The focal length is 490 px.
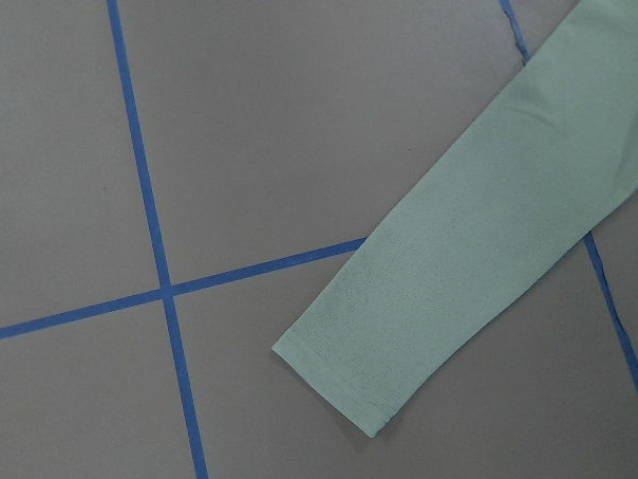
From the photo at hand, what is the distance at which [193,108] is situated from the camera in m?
0.492

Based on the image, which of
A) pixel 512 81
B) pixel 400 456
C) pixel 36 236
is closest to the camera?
pixel 400 456

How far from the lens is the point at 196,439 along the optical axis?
43.4 cm

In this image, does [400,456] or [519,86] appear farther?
[519,86]

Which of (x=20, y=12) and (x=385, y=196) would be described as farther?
(x=20, y=12)

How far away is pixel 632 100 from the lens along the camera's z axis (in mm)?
494

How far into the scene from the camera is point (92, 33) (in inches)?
19.96

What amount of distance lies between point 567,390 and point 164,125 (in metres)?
0.456

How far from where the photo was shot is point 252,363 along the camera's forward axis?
1.464 feet

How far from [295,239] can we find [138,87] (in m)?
0.222

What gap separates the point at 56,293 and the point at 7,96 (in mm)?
208

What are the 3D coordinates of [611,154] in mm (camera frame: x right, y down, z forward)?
(290, -84, 483)

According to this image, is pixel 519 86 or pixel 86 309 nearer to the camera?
pixel 86 309

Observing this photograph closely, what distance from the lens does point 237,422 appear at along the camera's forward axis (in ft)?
1.432

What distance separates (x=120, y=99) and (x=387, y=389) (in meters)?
0.381

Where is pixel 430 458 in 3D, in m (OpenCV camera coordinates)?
(0.098, 0.192, 0.431)

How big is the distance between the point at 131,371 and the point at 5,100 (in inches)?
11.79

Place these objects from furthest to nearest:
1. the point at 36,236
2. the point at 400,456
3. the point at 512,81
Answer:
the point at 512,81 > the point at 36,236 > the point at 400,456

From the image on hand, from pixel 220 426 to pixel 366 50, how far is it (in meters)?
0.391

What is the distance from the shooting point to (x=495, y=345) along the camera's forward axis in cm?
45.0

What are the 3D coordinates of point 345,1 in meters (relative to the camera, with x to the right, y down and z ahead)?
(0.028, -0.250, 0.515)

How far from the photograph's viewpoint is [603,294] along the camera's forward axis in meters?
0.458

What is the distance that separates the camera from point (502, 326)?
45.3cm
